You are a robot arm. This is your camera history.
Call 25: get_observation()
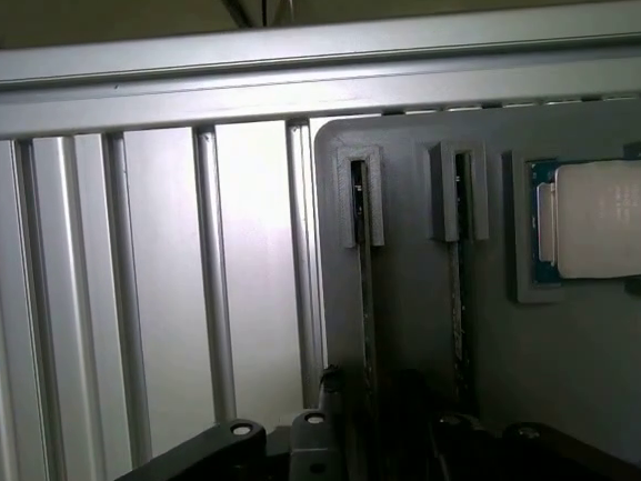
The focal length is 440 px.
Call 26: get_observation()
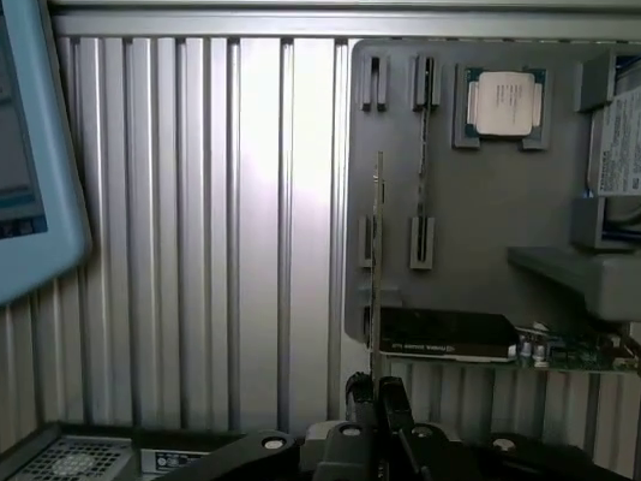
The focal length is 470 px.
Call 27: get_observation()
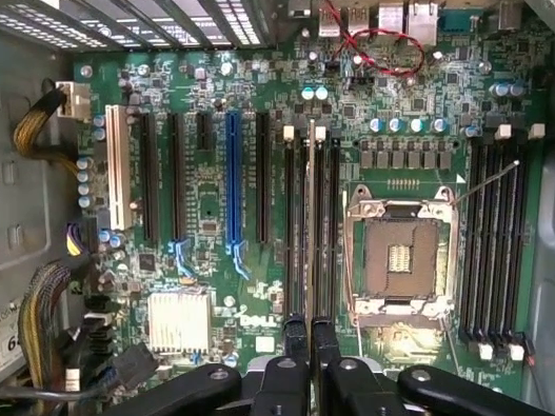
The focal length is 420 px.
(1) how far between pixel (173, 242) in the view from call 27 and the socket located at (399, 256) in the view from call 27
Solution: 0.158 metres
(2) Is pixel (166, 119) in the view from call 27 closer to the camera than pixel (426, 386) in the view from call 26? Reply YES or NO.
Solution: YES
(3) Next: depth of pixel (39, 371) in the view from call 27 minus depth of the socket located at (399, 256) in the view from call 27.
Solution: -0.053 metres
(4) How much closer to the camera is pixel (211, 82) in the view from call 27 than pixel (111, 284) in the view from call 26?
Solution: 0.084 metres
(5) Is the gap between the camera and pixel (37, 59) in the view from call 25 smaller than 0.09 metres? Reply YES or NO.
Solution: NO
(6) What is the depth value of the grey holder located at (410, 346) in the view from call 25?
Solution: 0.171 metres
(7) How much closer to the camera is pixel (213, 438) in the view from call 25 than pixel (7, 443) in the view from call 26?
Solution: 0.290 metres
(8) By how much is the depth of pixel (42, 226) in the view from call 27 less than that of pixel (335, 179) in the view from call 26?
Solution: 0.080 metres
